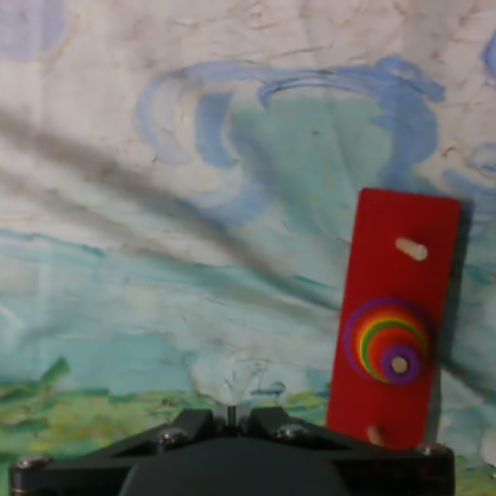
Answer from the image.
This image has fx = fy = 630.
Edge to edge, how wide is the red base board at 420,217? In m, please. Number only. 0.057
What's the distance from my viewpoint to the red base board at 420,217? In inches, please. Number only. 14.5
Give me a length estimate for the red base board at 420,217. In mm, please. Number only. 140
